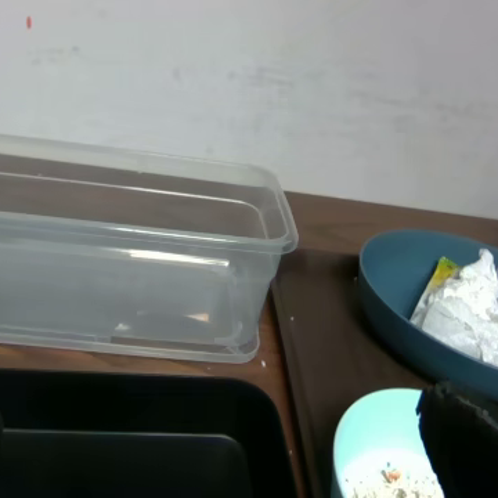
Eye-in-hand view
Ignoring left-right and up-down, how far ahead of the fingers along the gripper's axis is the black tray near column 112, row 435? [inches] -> 4.7
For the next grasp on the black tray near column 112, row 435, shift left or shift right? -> left
